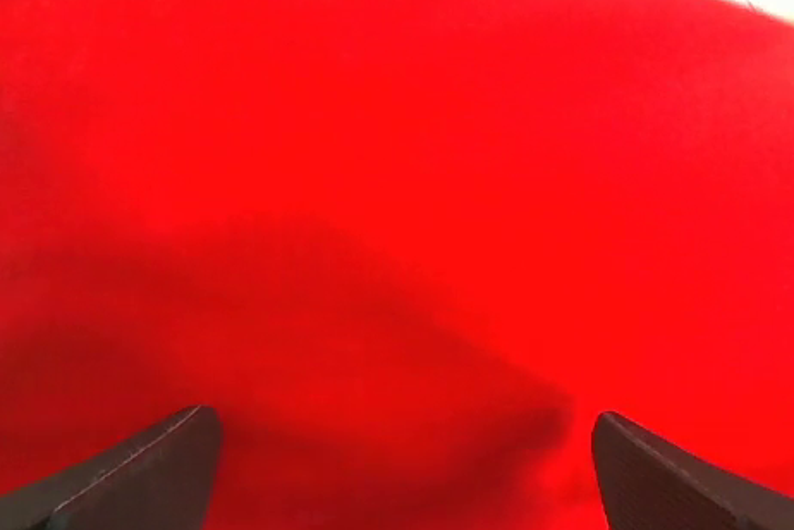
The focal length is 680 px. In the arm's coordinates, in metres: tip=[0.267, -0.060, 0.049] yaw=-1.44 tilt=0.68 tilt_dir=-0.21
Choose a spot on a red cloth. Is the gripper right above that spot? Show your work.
Red cloth: pixel (409, 197)
Spot straight below the gripper: (383, 404)
Offset right in the picture ~ 0.008 m
Offset up in the picture ~ 0.049 m
Picture right, in the arm's axes = (cos(yaw), sin(yaw)) = (cos(-1.44), sin(-1.44)) = (0.130, -0.991)
Picture up, in the arm's axes = (-sin(yaw), cos(yaw)) = (0.991, 0.130)
Move = offset right * picture right + offset up * picture up = 0.008 * (0.130, -0.991) + 0.049 * (0.991, 0.130) = (0.050, -0.002) m
New position = tip + move = (0.267, -0.060) + (0.050, -0.002) = (0.317, -0.062) m
Length of the move = sqrt(0.050**2 + (-0.002)**2) = 0.050 m
Lined up (within 0.02 m)? 0.050 >= 0.02, so no
